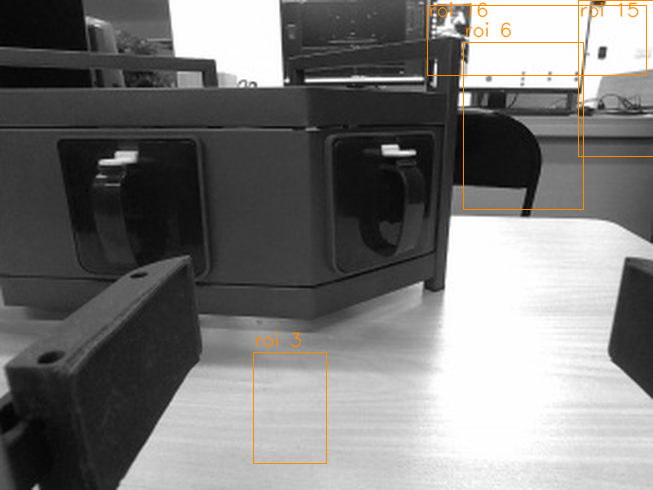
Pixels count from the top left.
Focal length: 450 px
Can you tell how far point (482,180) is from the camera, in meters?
1.044 m.
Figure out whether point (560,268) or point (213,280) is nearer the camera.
Point (213,280).
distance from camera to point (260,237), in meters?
0.280 m.
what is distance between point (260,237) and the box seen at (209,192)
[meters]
0.041 m.
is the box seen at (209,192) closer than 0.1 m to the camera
No.
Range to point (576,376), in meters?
0.242 m.
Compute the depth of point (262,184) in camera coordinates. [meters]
0.270 m.
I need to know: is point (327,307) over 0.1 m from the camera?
Yes.
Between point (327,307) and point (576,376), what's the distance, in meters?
0.154 m.
